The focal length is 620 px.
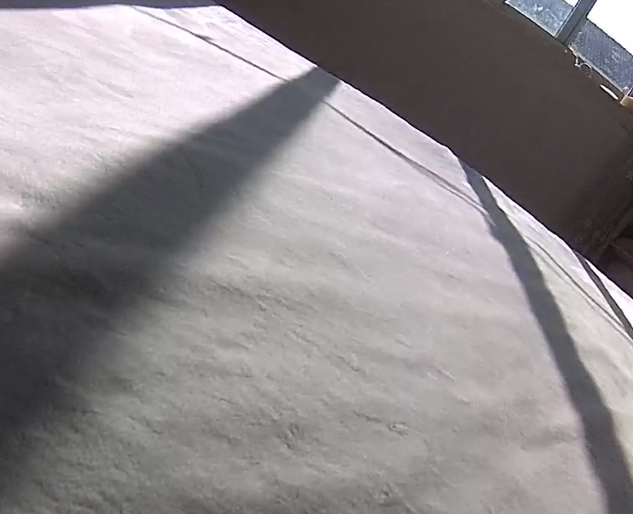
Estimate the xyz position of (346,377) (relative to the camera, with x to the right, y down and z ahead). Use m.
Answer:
(0.013, 0.052, 0.268)

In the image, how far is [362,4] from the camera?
2.204m

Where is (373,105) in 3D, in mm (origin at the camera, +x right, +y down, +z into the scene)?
(119, -303, 1207)

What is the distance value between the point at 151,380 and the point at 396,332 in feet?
0.580

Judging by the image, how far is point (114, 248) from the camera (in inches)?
9.73

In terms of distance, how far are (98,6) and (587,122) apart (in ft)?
6.388

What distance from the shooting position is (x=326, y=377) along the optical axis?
0.846 feet

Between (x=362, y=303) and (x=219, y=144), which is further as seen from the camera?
(x=219, y=144)

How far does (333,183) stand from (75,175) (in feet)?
0.883

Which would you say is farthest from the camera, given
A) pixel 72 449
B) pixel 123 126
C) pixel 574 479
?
pixel 123 126

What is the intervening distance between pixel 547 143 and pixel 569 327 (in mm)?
1751

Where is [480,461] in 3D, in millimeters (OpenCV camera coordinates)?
(81, 93, 279)

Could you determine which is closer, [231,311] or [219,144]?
[231,311]

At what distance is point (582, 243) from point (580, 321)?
1.504m

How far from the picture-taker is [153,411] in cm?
18.1

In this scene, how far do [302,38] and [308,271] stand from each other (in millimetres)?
2113

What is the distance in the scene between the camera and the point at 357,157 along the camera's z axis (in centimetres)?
66.9

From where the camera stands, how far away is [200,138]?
1.425 feet

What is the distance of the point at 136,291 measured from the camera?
23.0 centimetres

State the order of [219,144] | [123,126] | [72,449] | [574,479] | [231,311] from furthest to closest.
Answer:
[219,144], [123,126], [574,479], [231,311], [72,449]

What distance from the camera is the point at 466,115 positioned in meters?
2.245

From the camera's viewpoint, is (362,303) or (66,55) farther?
(66,55)

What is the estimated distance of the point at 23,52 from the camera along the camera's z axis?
414 mm
